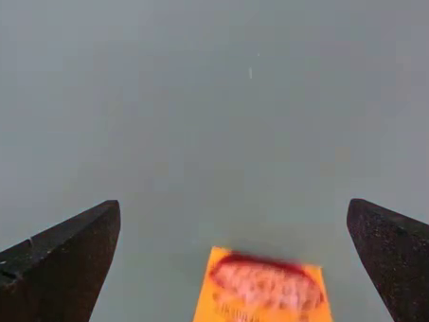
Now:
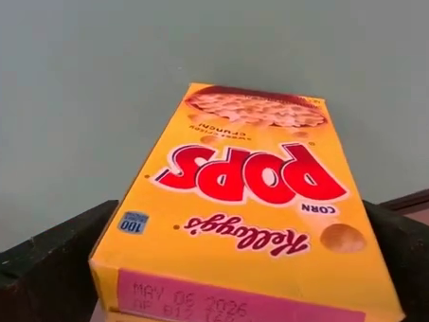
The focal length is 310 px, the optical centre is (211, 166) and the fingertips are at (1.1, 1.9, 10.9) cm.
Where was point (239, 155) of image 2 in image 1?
out of view
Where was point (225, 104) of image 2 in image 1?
[242, 278]
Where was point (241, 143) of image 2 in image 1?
out of view
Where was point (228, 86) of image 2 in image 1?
[243, 252]
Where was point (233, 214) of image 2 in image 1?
out of view
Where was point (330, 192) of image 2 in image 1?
out of view
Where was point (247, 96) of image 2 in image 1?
[259, 265]
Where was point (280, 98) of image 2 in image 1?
[285, 266]
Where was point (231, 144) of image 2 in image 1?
out of view
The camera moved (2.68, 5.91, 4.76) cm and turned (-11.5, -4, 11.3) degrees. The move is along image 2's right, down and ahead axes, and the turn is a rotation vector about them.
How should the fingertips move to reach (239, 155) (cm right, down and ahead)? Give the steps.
Match in image 1: out of view, so can't triangulate
Depth ≈ 10.9 cm
Right of the camera = (x - centre x) * depth / focal length = (239 - 211) * 10.9 / 310 = 1.0 cm
Down from the camera = (y - centre y) * depth / focal length = (155 - 166) * 10.9 / 310 = -0.4 cm
Offset = (right, down, depth) - fingertips = (1.0, -0.4, 10.9) - (1.1, 1.9, 10.9) = (-0.1, -2.3, 0.0) cm
Would closing now pinch that exact spot? no
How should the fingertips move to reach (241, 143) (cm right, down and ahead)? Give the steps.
Match in image 1: out of view, so can't triangulate
Depth ≈ 11.7 cm
Right of the camera = (x - centre x) * depth / focal length = (241 - 211) * 11.7 / 310 = 1.1 cm
Down from the camera = (y - centre y) * depth / focal length = (143 - 166) * 11.7 / 310 = -0.9 cm
Offset = (right, down, depth) - fingertips = (1.1, -0.9, 11.7) - (1.1, 1.9, 10.9) = (0.0, -2.8, 0.8) cm
Would closing now pinch that exact spot? no
